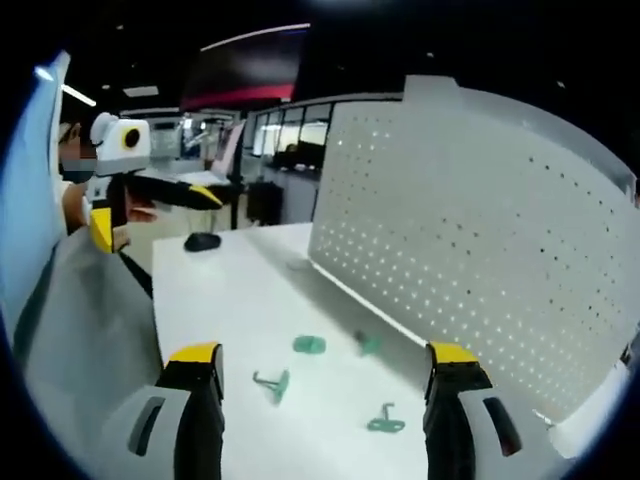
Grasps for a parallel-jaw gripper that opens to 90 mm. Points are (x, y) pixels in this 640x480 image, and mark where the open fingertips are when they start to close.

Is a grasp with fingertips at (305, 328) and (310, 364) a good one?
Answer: Yes

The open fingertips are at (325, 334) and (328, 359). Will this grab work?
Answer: No

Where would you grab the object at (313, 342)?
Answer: [[306, 333], [308, 359]]

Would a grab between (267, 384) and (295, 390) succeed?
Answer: Yes

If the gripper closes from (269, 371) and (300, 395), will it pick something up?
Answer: Yes

